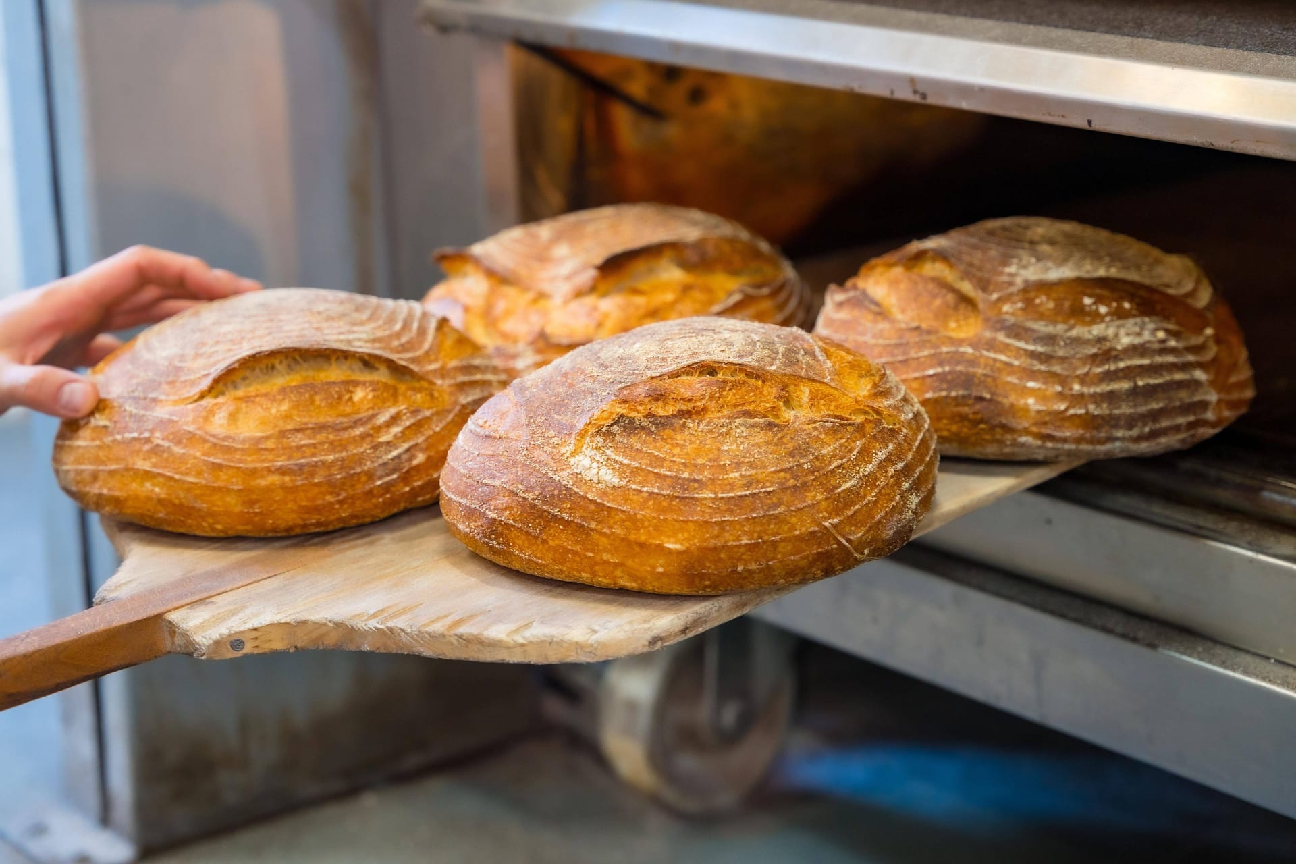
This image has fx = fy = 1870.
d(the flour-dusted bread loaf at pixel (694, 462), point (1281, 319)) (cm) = 61.7
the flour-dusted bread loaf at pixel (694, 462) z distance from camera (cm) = 93.8
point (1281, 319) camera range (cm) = 136.1
